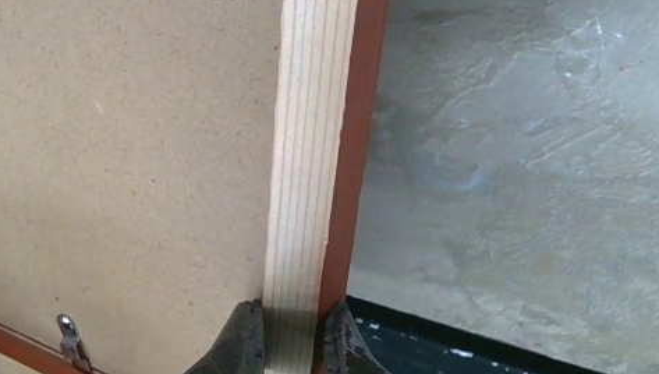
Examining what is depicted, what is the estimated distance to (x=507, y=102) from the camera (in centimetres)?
20.3

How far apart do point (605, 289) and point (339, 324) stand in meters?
0.151

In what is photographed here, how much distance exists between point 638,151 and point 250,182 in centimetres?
13.2

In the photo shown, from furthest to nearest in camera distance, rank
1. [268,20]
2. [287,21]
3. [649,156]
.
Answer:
[649,156]
[268,20]
[287,21]

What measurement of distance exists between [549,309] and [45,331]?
0.191 metres

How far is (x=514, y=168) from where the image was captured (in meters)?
0.215

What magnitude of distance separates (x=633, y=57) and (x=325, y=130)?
4.77 inches

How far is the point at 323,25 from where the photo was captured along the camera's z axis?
3.83 inches

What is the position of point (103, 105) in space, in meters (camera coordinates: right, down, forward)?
(-0.055, -0.020, 0.146)

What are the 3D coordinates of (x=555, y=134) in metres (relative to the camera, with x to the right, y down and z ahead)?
(0.074, -0.017, 0.204)

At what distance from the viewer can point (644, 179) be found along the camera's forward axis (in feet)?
0.662

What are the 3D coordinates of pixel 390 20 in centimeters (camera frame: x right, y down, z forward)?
(2.0, -5.4, 20.0)

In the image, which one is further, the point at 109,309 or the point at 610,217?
the point at 610,217

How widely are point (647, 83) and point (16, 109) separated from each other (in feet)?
0.593

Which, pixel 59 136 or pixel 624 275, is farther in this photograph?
pixel 624 275

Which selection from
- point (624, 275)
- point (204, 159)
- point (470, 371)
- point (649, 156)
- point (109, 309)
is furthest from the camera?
point (470, 371)

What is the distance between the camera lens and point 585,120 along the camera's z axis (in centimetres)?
19.7

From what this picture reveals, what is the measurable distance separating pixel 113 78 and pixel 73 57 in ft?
0.041

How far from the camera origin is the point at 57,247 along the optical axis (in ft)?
0.573

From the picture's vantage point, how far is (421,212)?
0.789 feet

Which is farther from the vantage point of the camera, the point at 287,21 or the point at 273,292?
the point at 273,292

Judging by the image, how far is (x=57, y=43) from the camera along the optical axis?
14.6 cm

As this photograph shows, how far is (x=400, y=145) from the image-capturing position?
226mm
